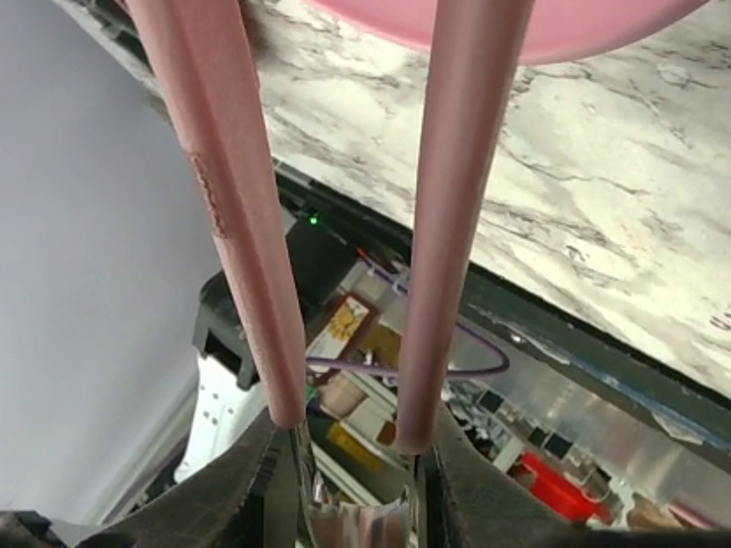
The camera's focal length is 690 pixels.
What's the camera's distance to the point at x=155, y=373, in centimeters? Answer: 90.0
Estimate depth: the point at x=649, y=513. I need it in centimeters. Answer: 108.4
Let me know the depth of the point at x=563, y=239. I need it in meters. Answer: 0.283
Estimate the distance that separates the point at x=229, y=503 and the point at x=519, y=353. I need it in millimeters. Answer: 503
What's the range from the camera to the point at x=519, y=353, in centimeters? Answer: 56.6
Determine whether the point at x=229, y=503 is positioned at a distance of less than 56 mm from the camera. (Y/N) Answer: N
